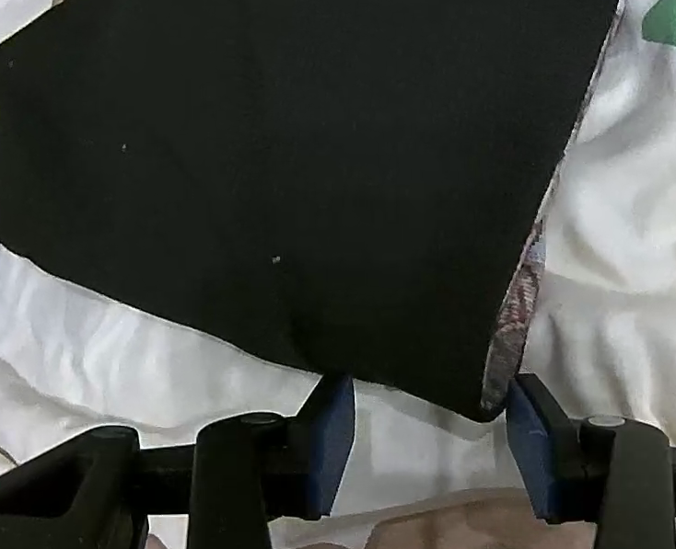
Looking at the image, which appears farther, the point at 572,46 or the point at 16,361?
the point at 16,361

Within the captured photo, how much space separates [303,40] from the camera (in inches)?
9.39

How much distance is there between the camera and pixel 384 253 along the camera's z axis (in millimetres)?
206

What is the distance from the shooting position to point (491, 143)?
7.74 inches

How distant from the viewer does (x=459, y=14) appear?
0.21 metres

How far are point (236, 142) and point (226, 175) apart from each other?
0.01m

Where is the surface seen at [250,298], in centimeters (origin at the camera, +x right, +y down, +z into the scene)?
(-3.0, 0.8, 23.4)

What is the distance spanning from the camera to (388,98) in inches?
8.53

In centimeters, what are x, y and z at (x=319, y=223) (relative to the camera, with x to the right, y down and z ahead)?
(-0.6, -1.6, 22.0)

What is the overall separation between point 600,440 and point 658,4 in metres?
0.16

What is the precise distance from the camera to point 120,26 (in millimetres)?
299

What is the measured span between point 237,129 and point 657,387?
167 millimetres

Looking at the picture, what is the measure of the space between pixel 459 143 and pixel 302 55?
7.3cm

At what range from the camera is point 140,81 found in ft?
0.92

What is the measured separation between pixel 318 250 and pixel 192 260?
0.189 feet

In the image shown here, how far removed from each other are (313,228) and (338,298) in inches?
0.99

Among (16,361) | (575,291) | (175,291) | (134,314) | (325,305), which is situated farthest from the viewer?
(16,361)

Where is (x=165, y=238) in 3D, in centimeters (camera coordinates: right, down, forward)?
(-6.7, -1.3, 25.8)

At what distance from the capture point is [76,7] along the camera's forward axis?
0.33 meters

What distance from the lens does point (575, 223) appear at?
19.3cm

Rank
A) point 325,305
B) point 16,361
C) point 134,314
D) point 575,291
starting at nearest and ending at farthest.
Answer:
point 575,291
point 325,305
point 134,314
point 16,361

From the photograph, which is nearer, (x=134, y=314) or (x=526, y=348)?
(x=526, y=348)

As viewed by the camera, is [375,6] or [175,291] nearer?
[375,6]
